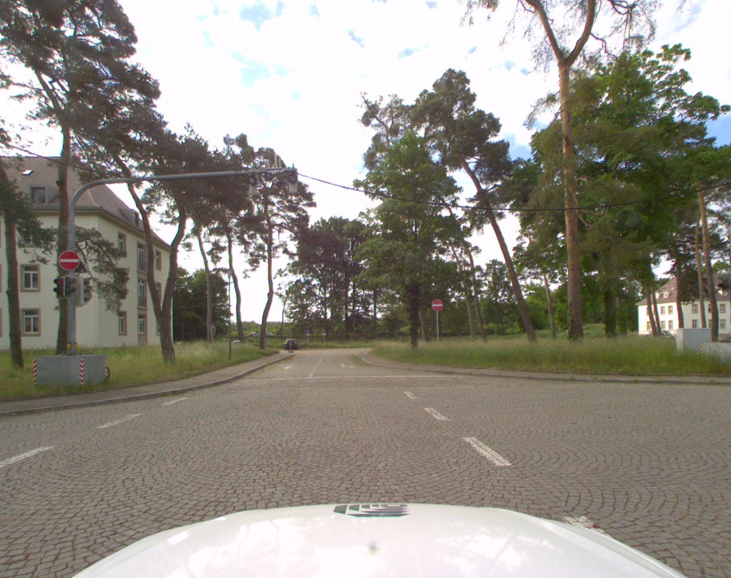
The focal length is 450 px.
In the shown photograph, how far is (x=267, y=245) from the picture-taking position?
42.8 metres

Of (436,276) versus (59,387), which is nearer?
(59,387)

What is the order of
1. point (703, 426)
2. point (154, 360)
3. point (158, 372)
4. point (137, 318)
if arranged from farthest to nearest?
point (137, 318) > point (154, 360) > point (158, 372) > point (703, 426)

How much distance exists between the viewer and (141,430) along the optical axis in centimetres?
754

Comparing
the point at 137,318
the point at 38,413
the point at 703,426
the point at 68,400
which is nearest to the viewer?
the point at 703,426

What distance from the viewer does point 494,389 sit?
12.5 metres

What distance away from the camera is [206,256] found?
34.4 meters

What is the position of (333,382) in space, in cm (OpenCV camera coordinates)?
(-108, 315, 1514)

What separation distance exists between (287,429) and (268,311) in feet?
123

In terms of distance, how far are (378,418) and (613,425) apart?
3898 millimetres

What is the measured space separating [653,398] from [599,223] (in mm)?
9789

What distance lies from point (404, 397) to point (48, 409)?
338 inches

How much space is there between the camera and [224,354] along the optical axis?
89.4ft

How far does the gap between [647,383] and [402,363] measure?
12.6 metres

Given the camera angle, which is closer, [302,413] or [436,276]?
[302,413]

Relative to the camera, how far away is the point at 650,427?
6.91 m

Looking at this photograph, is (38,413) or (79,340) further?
(79,340)

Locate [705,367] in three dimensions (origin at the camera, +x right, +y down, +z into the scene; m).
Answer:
(11.53, 2.66, 15.11)

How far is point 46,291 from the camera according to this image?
3597 cm

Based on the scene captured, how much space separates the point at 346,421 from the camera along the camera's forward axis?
7.83 meters

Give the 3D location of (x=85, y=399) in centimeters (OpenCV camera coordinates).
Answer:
(-754, 294, 1186)

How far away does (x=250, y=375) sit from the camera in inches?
760

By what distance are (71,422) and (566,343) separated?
58.2 ft
